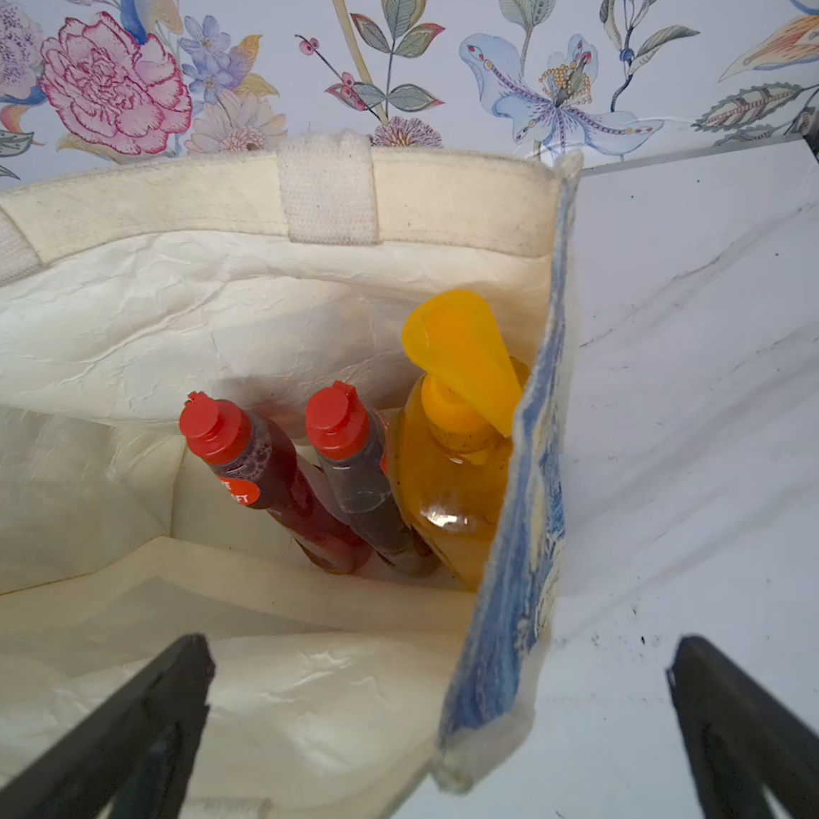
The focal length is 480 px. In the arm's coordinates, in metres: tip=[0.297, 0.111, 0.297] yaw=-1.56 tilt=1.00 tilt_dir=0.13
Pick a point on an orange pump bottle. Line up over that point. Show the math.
Orange pump bottle: at (454, 459)
Where the gripper would land: (513, 689)
Gap right in the image ≈ -0.010 m
Gap up in the image ≈ 0.079 m
Image right, in the arm's axes = (cos(yaw), sin(yaw)) = (cos(-1.56), sin(-1.56)) = (0.011, -1.000)
Image up, in the arm's axes = (-sin(yaw), cos(yaw)) = (1.000, 0.011)
Move = gap right × image right + gap up × image up = -0.010 × (0.011, -1.000) + 0.079 × (1.000, 0.011) = (0.079, 0.011) m
Target = tip + move = (0.297, 0.111) + (0.079, 0.011) = (0.376, 0.122) m
Distance to move = √(0.079² + 0.011²) = 0.080 m
Lined up before the move (within 0.02 m)? 0.080 ≥ 0.02, so no
